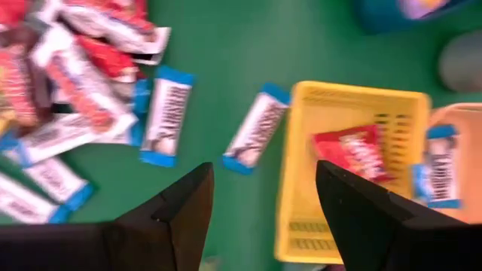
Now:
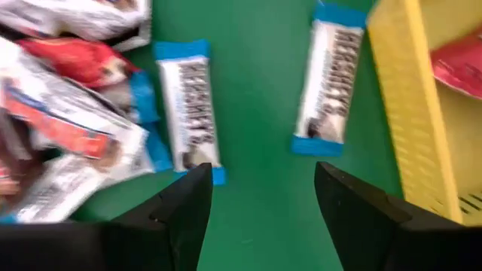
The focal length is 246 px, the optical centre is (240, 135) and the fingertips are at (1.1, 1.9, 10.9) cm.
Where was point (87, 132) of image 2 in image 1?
[98, 107]
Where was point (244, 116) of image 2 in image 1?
[200, 130]
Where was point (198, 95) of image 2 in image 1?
[175, 107]
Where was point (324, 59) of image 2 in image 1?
[259, 115]
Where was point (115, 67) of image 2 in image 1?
[129, 72]
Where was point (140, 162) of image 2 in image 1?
[123, 135]
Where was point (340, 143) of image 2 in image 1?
[248, 167]
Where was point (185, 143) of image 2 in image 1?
[156, 134]
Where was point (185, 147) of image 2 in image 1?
[155, 137]
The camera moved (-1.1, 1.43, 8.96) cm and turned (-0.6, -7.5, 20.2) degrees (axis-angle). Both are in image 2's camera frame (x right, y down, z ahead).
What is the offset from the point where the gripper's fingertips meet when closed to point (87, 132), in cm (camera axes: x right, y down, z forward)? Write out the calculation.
Match in image 1: (98, 107)
Lens distortion: small
Corrected for the turn = (98, 107) rotated by (0.6, 7.5, -20.2) degrees = (136, 148)
Shift in x = 136 - 87 = 49 px
Pixels from centre = 136 - 240 = -104 px
Depth = (focal length * move right - pixels from centre * move ahead) / shift = (246 * (-1.1) - (-104) * 8.96) / 49 = (-270.6 - (-931.84)) / 49 = 661.24 / 49 = 13.5 cm
Right of the camera = (x - centre x) * depth / focal length = (87 - 240) * 13.5 / 246 = -8.4 cm
Down from the camera = (y - centre y) * depth / focal length = (132 - 135) * 13.5 / 246 = -0.2 cm
From the fingertips = (right, down, depth) - fingertips = (-8.4, -0.2, 13.5) - (1.1, 1.9, 10.9) = (-9.5, -2.1, 2.6) cm
Between the fingers? no
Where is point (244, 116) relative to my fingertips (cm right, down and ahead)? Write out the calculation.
Match in image 1: (200, 130)
Lens distortion: small
Corrected for the turn = (200, 130) rotated by (0.6, 7.5, -20.2) degrees = (232, 136)
Shift in y = 136 - 116 = 20 px
Pixels from centre = 136 - 135 = 1 px
Depth = (focal length * move down - pixels from centre * move ahead) / shift = (246 * 1.43 - 1 * 8.96) / 20 = (351.78 - 8.96) / 20 = 342.82 / 20 = 17.1 cm
Right of the camera = (x - centre x) * depth / focal length = (244 - 240) * 17.1 / 246 = 0.3 cm
Down from the camera = (y - centre y) * depth / focal length = (116 - 135) * 17.1 / 246 = -1.3 cm
From the fingertips = (right, down, depth) - fingertips = (0.3, -1.3, 17.1) - (1.1, 1.9, 10.9) = (-0.8, -3.2, 6.2) cm
Between the fingers? no
